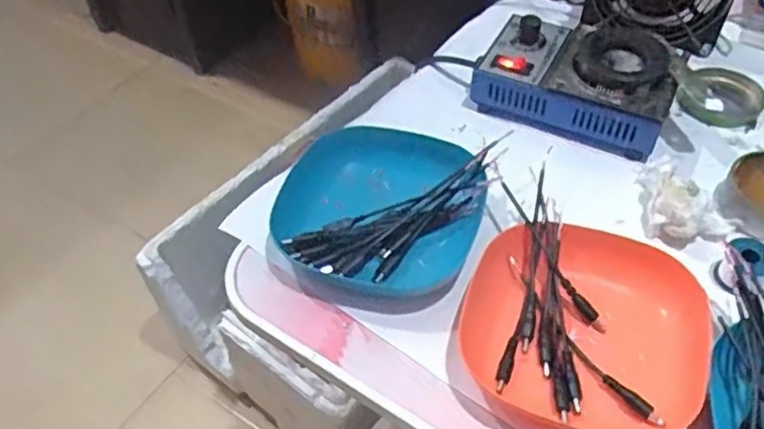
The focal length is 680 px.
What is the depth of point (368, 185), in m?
0.46
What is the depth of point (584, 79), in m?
0.52
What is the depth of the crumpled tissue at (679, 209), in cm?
48.1
